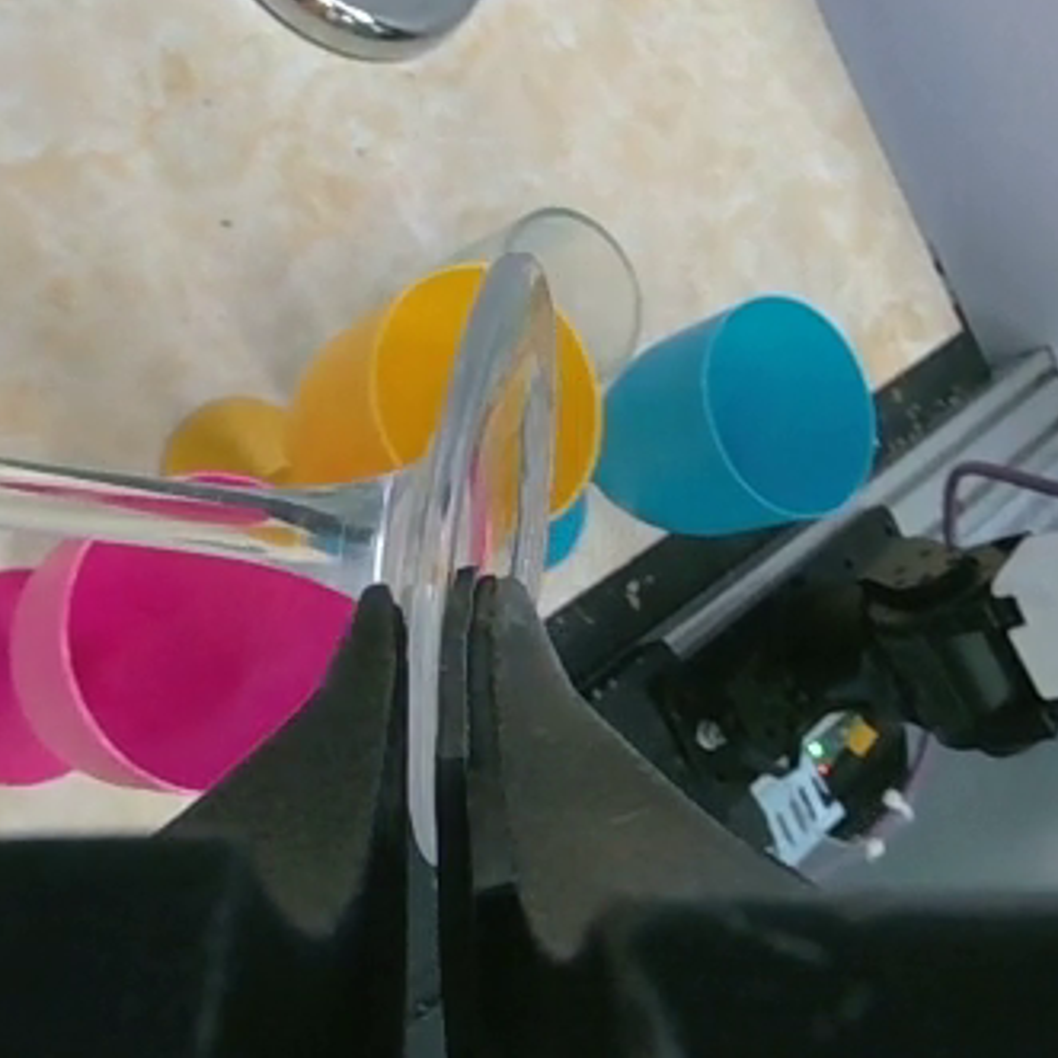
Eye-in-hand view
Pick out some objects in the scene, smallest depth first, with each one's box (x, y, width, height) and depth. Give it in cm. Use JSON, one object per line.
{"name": "pink plastic cup", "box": [13, 543, 339, 250], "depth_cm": 34.1}
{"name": "yellow plastic cup", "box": [284, 262, 317, 253], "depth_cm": 39.4}
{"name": "blue plastic cup", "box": [595, 297, 281, 240], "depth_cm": 52.7}
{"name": "yellow plastic cup", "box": [160, 396, 128, 87], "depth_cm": 54.2}

